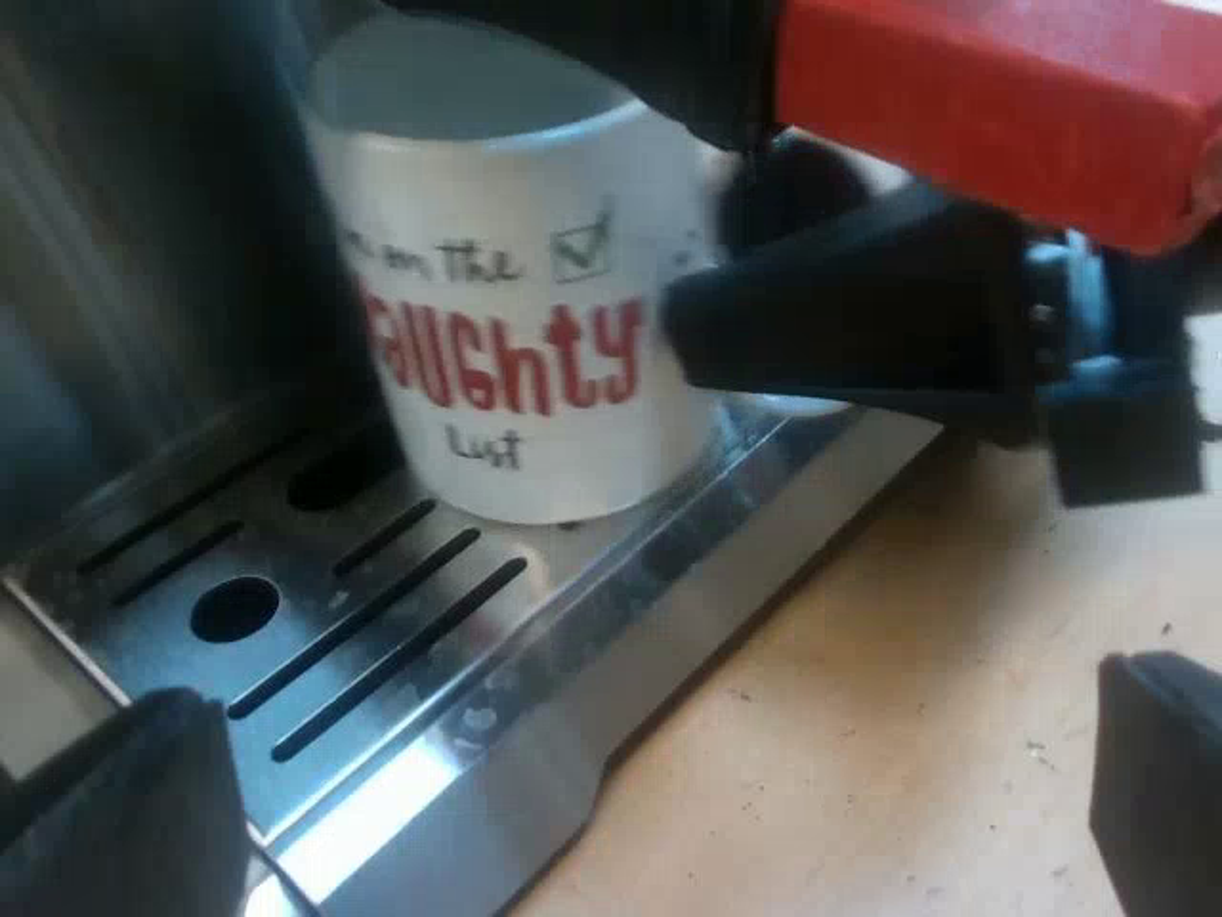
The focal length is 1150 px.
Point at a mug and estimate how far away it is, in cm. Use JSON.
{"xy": [520, 205], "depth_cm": 20.6}
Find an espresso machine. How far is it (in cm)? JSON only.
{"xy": [426, 677], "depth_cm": 23.6}
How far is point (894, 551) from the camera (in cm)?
32.2
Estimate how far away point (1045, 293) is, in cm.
18.3
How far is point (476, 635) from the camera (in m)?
0.243
